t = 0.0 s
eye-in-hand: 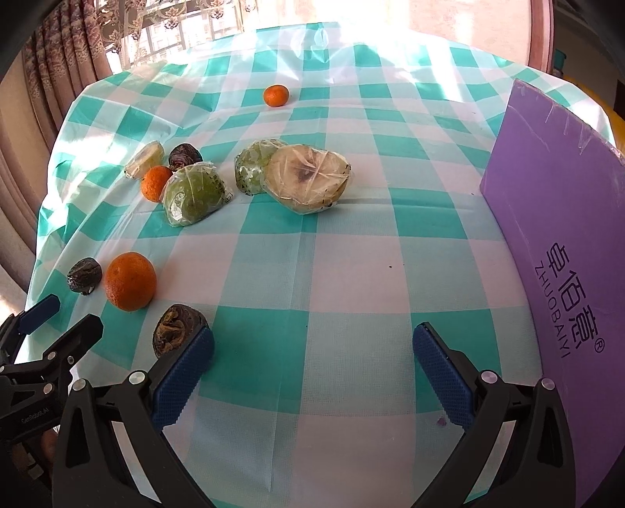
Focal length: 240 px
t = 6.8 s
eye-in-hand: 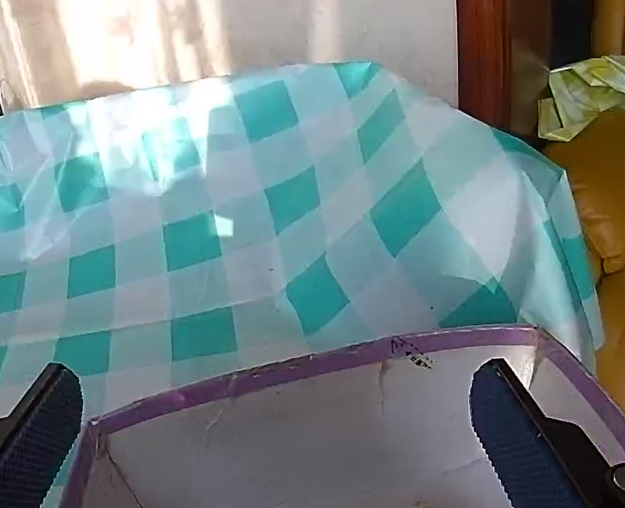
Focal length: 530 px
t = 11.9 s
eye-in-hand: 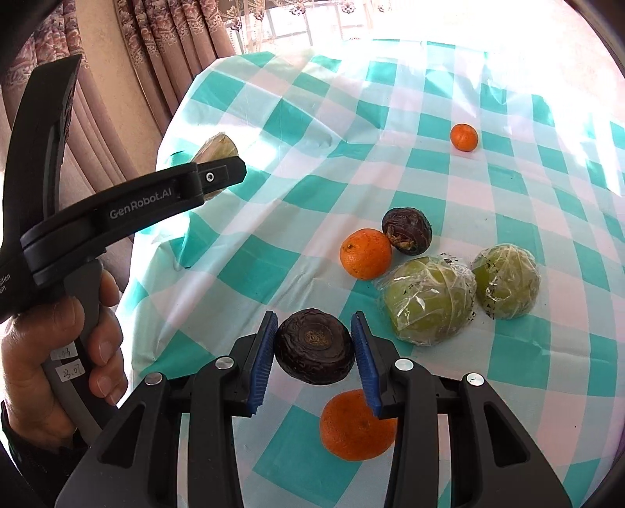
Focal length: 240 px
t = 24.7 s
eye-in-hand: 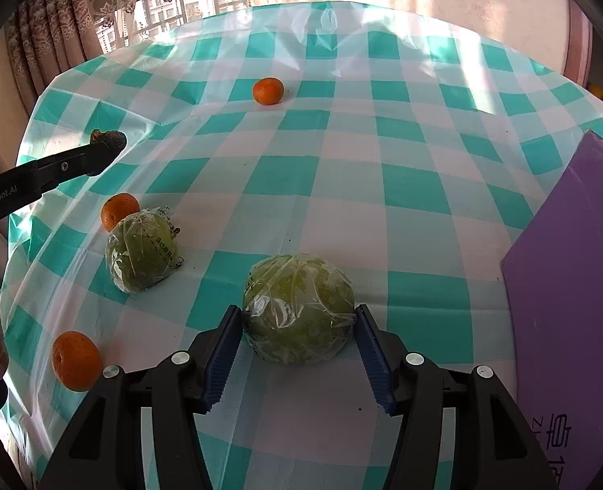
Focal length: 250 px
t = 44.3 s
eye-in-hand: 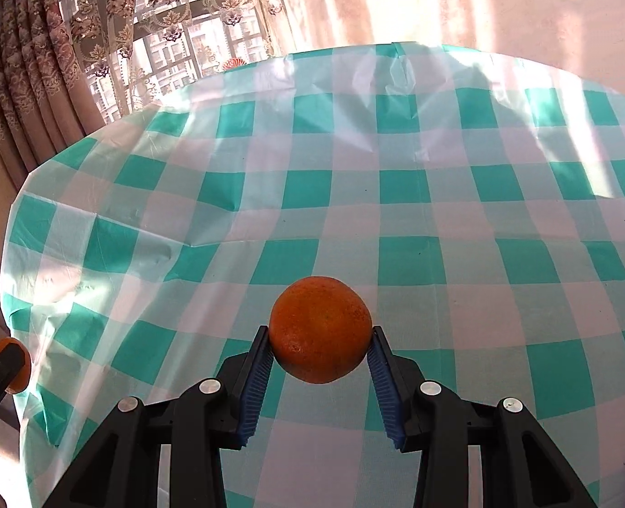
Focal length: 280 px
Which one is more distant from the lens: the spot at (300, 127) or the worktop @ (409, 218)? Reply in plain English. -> The spot at (300, 127) is further away.
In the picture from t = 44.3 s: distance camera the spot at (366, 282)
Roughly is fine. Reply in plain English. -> Roughly 22 centimeters.
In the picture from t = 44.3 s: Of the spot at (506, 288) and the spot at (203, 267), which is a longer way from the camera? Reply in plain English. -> The spot at (203, 267) is deeper.
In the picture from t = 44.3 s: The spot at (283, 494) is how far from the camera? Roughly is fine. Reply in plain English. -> Maybe 12 centimeters.
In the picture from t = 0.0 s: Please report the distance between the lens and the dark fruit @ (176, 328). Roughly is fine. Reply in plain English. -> The depth is 11 centimeters.
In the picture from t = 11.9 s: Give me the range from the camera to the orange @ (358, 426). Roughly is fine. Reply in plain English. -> The camera is 9 centimeters from the orange @ (358, 426).
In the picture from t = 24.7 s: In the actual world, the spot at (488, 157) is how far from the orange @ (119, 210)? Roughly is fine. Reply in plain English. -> About 38 centimeters.
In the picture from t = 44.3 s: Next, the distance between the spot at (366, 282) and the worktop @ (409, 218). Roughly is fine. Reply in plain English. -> About 9 centimeters.
